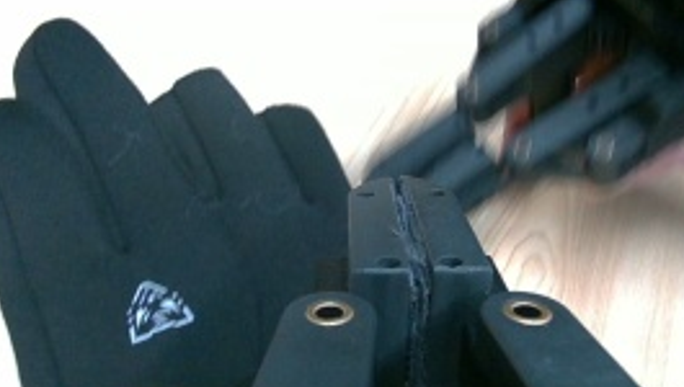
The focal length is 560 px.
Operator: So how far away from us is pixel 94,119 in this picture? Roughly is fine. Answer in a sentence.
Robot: Seen from the camera, pixel 94,119 lies at a depth of 19 centimetres.
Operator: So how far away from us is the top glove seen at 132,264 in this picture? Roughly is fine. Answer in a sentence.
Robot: Seen from the camera, the top glove seen at 132,264 lies at a depth of 17 centimetres.
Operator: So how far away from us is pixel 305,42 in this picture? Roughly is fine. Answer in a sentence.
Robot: Seen from the camera, pixel 305,42 lies at a depth of 27 centimetres.
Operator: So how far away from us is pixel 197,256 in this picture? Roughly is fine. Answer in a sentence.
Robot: Seen from the camera, pixel 197,256 lies at a depth of 18 centimetres.
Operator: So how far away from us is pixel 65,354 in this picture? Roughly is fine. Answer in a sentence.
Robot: Seen from the camera, pixel 65,354 lies at a depth of 14 centimetres.
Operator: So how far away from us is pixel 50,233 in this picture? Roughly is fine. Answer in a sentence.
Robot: Seen from the camera, pixel 50,233 lies at a depth of 16 centimetres.
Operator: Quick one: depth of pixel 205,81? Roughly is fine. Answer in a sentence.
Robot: Pixel 205,81 appears at a camera distance of 22 centimetres.
